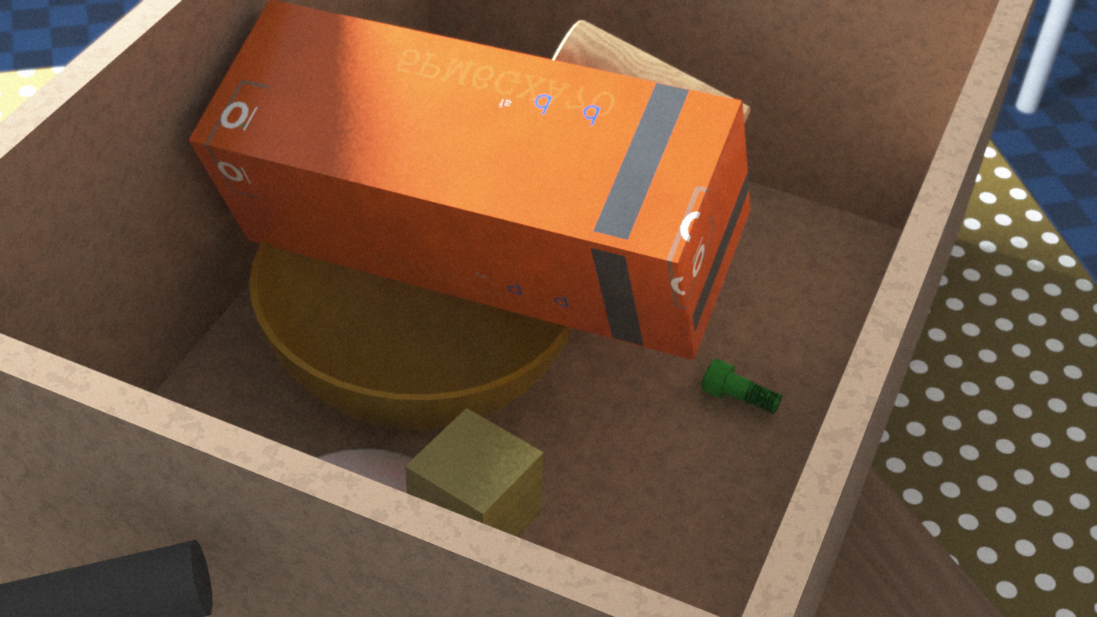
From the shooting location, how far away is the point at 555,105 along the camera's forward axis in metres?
0.578

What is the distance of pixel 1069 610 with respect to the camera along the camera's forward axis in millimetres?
615

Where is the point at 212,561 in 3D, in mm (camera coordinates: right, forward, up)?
(-99, 460, -75)

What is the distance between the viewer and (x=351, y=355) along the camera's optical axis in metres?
0.677

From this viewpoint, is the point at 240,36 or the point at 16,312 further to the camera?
the point at 240,36

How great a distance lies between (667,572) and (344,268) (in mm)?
201

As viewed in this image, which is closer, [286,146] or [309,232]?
[286,146]

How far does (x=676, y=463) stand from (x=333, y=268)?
17.5cm

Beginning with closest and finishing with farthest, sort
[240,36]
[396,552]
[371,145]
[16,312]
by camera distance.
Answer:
1. [396,552]
2. [16,312]
3. [371,145]
4. [240,36]

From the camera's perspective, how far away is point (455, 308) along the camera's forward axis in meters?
0.701

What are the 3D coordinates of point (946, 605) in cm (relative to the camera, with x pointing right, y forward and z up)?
(15.6, 61.1, -11.7)

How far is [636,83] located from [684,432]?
0.536ft

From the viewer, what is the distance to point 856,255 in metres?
0.752

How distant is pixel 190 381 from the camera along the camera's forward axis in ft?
2.184

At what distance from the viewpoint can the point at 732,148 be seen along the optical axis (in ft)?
1.865

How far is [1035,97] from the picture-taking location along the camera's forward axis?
6.987 ft

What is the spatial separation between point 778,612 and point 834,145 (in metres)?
0.396
